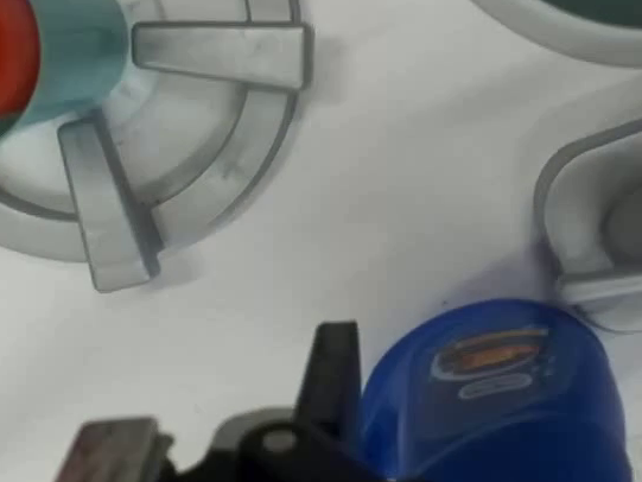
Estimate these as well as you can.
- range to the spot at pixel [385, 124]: 27 cm.
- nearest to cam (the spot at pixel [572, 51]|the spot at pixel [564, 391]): The spot at pixel [564, 391].
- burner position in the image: [220, 52]
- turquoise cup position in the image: [83, 30]
